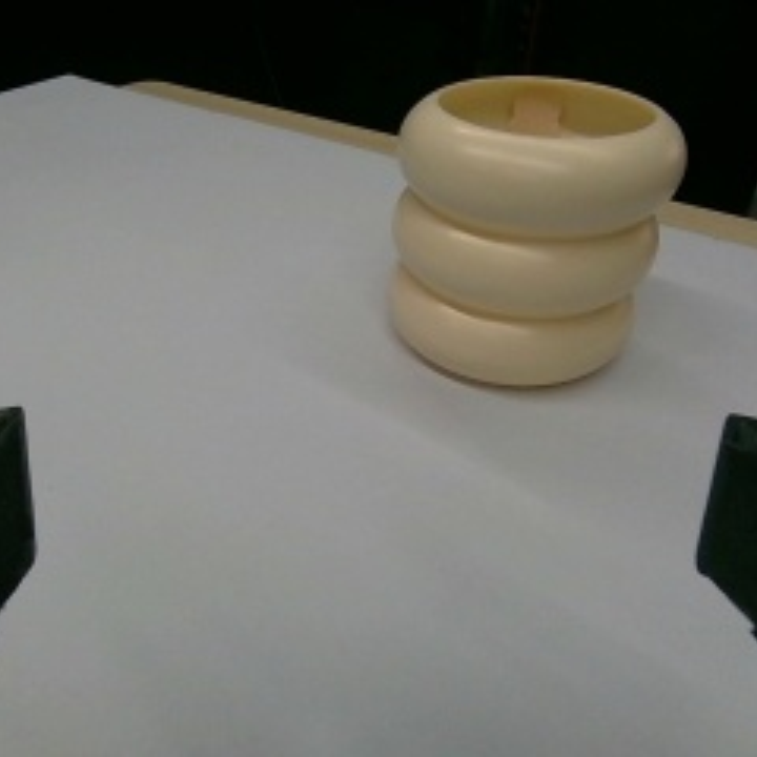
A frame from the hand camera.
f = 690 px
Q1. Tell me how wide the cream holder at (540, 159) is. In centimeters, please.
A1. It measures about 9 centimeters.

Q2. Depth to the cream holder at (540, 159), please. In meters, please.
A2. The camera is 0.22 meters from the cream holder at (540, 159).

